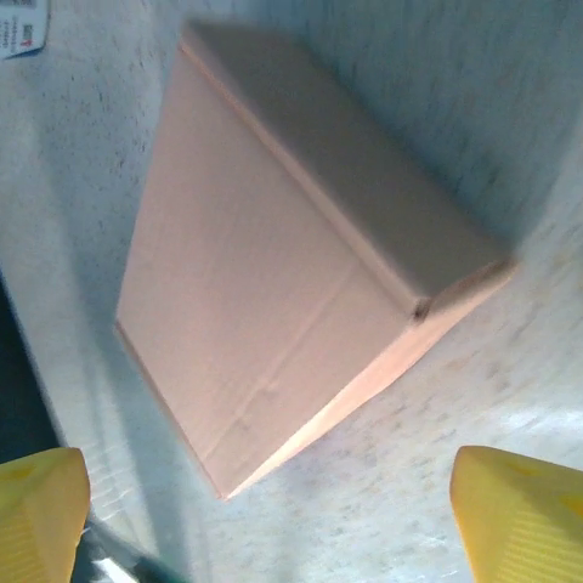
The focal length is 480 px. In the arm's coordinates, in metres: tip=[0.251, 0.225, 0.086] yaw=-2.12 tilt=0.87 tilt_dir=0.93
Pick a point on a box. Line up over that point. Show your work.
Box: pixel (301, 261)
Where the gripper would land: (469, 346)
Offset right in the picture ≈ -0.025 m
Offset up in the picture ≈ 0.030 m
Picture right, in the arm's axes = (cos(yaw), sin(yaw)) = (cos(-2.12), sin(-2.12)) = (-0.522, -0.853)
Picture up, in the arm's axes = (-sin(yaw), cos(yaw)) = (0.853, -0.522)
Move = offset right × picture right + offset up × picture up = -0.025 × (-0.522, -0.853) + 0.030 × (0.853, -0.522) = (0.039, 0.006) m
Goal = tip + move = (0.251, 0.225) + (0.039, 0.006) = (0.290, 0.231) m
Length of the move = √(0.039² + 0.006²) = 0.039 m
Lined up to begin with (within 0.02 m)? 0.039 ≥ 0.02, so no
